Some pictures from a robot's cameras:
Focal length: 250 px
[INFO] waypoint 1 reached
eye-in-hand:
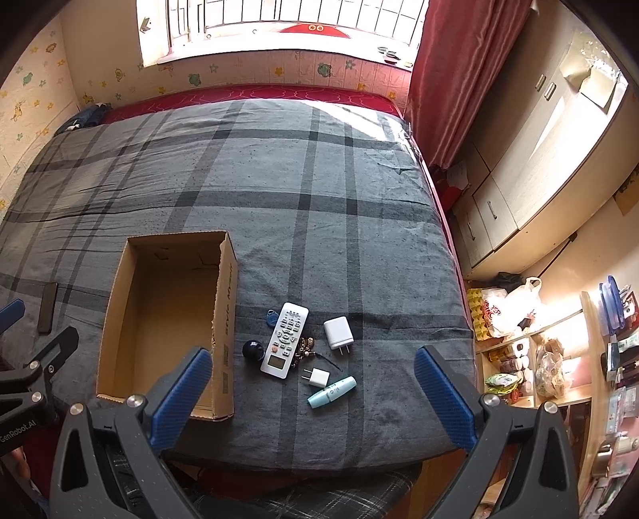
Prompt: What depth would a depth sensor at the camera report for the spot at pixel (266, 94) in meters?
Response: about 0.905 m

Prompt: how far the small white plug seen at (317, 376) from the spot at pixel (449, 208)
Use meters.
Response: about 1.405 m

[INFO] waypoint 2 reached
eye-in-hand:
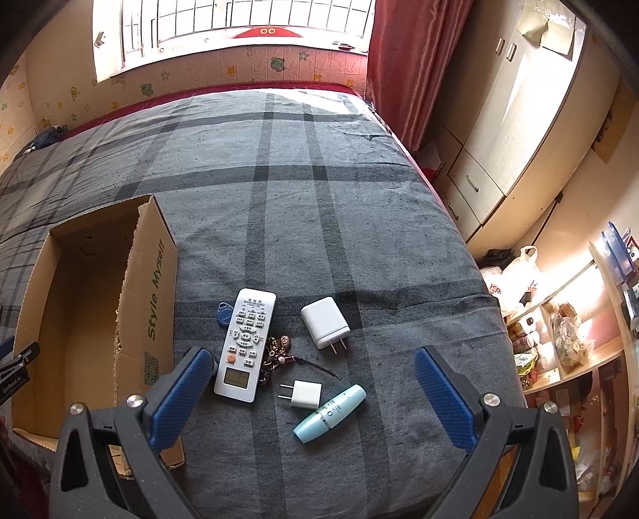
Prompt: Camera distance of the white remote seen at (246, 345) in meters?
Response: about 0.260 m

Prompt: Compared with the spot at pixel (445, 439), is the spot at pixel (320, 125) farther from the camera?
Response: yes

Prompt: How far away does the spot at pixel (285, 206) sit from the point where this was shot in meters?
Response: about 0.404 m

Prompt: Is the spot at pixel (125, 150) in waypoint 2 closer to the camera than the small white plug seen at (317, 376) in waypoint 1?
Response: no

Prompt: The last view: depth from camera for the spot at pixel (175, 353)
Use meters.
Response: about 0.256 m

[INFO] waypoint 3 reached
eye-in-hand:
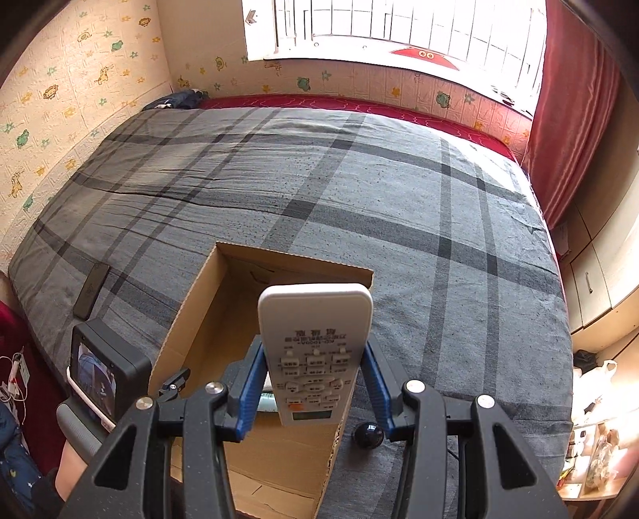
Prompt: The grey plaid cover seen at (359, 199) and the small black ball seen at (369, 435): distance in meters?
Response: about 0.452 m

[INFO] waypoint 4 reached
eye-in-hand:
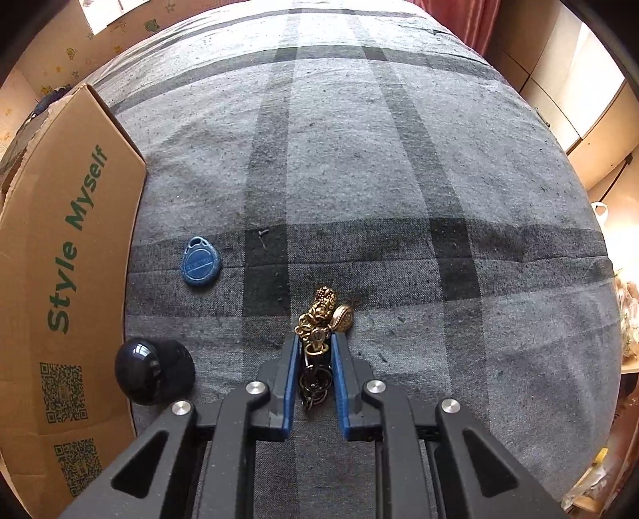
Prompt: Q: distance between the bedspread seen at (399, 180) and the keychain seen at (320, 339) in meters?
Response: about 0.117 m

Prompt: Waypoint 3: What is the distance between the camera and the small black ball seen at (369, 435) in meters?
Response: about 0.249 m

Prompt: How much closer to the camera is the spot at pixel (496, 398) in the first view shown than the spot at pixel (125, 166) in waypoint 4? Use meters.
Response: 0.072 m

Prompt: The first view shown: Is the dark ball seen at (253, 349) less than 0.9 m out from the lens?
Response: yes

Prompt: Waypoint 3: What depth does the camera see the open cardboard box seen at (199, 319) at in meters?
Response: about 0.293 m

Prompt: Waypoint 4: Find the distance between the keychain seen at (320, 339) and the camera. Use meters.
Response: about 0.124 m

